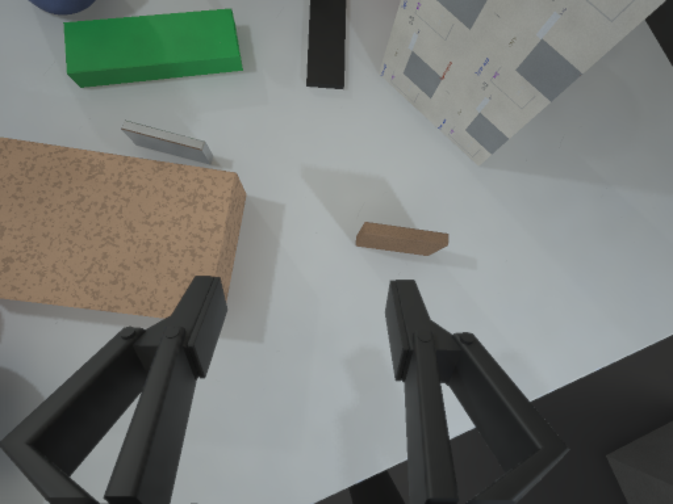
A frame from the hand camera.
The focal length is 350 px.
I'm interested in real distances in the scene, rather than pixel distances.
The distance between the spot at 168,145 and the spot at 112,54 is 9 cm.
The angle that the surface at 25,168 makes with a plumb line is 90°.
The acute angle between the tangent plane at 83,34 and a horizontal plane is 0°.
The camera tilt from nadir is 12°.
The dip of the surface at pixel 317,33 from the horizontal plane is 0°.
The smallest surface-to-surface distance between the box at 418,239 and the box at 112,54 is 16 cm.
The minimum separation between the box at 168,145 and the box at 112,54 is 5 cm.
